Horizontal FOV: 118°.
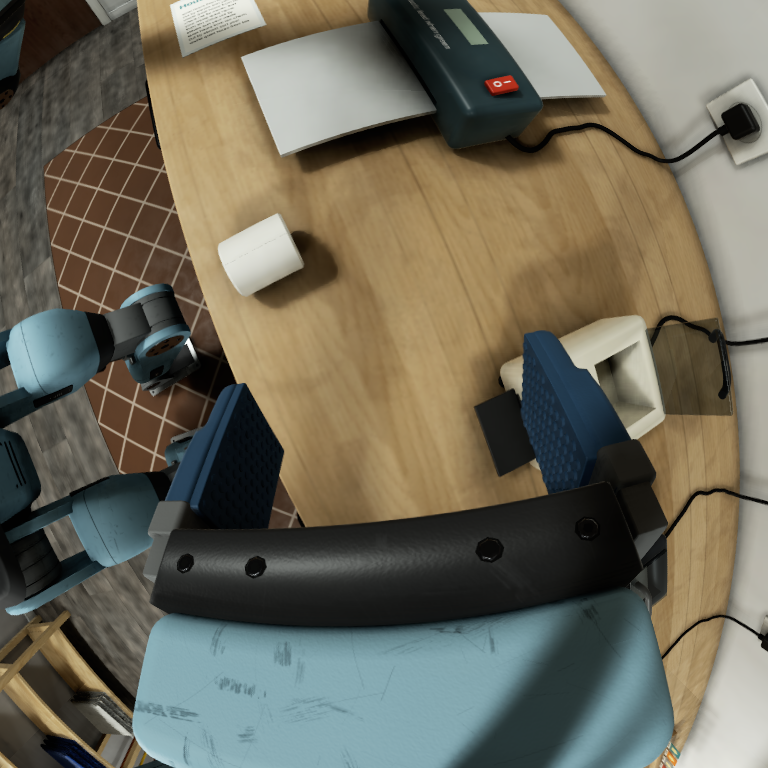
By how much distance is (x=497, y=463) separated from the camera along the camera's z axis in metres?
0.32

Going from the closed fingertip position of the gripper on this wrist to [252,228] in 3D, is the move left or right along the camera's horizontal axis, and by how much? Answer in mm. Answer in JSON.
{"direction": "left", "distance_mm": 106}

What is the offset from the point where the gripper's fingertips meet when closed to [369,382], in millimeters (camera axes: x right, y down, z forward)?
(-15, -7, 201)

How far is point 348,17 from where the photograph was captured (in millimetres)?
296

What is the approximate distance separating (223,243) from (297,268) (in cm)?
6.5

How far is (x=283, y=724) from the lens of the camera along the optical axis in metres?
0.04

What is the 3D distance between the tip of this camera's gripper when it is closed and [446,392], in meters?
0.22

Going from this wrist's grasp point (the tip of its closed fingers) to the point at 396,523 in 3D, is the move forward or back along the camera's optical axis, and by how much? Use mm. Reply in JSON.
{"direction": "back", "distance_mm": 66}

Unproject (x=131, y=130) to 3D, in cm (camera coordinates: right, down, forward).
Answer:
(-104.6, -105.1, 104.7)

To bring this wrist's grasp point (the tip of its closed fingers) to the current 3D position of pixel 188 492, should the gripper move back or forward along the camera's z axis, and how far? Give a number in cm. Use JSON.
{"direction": "back", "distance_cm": 4.2}

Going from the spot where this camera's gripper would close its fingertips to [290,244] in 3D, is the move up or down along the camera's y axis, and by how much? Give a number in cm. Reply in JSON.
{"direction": "up", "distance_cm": 11.3}

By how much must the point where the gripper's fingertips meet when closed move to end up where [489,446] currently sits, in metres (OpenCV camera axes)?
(0.090, 0.049, 0.182)

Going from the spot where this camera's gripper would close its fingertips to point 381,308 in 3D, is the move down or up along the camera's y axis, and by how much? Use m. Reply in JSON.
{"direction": "up", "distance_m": 0.073}

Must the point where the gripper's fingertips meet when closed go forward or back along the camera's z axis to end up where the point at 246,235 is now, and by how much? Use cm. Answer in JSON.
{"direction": "forward", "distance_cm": 13.3}

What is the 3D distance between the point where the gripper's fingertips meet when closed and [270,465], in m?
0.05

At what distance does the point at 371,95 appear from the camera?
281 mm

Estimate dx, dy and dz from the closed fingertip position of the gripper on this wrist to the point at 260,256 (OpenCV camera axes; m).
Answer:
(-0.097, -0.103, 0.134)

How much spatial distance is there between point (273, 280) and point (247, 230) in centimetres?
4.7

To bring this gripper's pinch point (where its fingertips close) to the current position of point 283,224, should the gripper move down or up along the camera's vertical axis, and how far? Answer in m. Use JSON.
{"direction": "up", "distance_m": 0.129}

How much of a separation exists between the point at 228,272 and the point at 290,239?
0.05 m
